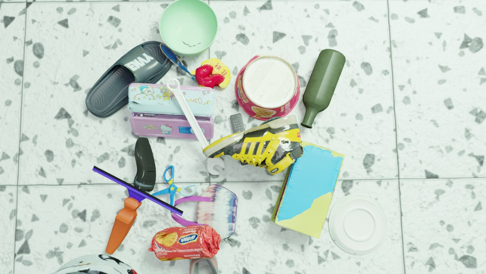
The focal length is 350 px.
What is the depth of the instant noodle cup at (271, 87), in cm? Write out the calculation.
Opposite edges: (234, 87), (300, 87)
True size across the view: about 17.0 cm
Size in the image = 300 - 234 = 66 px
Depth = focal length * true size / size in the image = 350 * 17.0 / 66 = 90.2 cm
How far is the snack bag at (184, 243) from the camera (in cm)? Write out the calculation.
Opposite edges: (150, 245), (220, 240)
True size across the view: about 16.9 cm
Size in the image = sqrt((220 - 150)^2 + (245 - 240)^2) = 70 px
Depth = focal length * true size / size in the image = 350 * 16.9 / 70 = 84.5 cm
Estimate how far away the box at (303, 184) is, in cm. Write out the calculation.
Opposite edges: (322, 147), (295, 231)
True size across the view: about 22.3 cm
Size in the image = sqrt((322 - 295)^2 + (231 - 147)^2) = 88 px
Depth = focal length * true size / size in the image = 350 * 22.3 / 88 = 88.7 cm
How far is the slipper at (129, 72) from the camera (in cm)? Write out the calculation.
Opposite edges: (87, 108), (163, 52)
True size across the view: about 24.6 cm
Size in the image = sqrt((163 - 87)^2 + (108 - 52)^2) = 94 px
Depth = focal length * true size / size in the image = 350 * 24.6 / 94 = 91.6 cm
